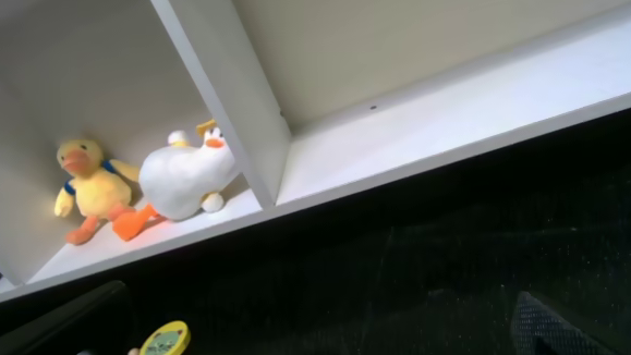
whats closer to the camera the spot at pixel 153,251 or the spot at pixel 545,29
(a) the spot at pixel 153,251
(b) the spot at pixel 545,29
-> a
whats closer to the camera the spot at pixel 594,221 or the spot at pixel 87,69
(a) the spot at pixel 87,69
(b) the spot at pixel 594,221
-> b
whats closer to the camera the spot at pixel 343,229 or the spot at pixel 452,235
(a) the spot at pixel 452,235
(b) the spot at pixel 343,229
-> a
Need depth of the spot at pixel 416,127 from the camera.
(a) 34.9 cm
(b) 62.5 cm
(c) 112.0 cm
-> a
